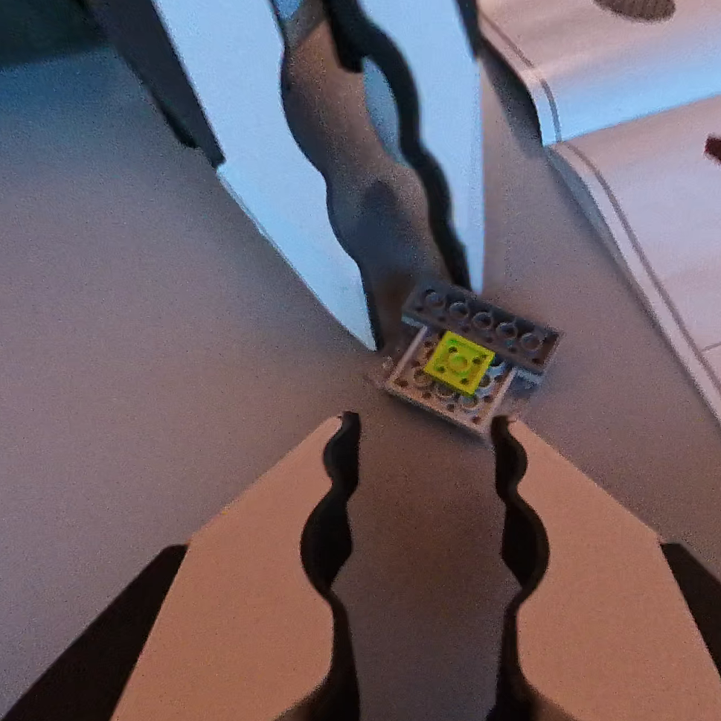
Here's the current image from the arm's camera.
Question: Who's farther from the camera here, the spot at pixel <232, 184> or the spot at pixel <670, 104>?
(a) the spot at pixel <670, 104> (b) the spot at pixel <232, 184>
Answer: a

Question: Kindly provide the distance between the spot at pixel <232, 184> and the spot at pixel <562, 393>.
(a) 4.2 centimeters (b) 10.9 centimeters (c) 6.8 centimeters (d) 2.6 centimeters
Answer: b

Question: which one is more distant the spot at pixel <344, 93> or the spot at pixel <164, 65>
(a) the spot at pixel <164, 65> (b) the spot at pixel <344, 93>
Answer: b

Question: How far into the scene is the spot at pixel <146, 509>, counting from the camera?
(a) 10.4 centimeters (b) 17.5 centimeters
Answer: b

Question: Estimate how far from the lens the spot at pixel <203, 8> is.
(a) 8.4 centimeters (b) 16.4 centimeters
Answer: b

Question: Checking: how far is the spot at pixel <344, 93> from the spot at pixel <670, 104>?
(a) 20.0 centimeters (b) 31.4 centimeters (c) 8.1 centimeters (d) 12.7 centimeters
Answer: d

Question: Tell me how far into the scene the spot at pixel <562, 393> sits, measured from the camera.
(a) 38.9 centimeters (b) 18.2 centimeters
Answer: b

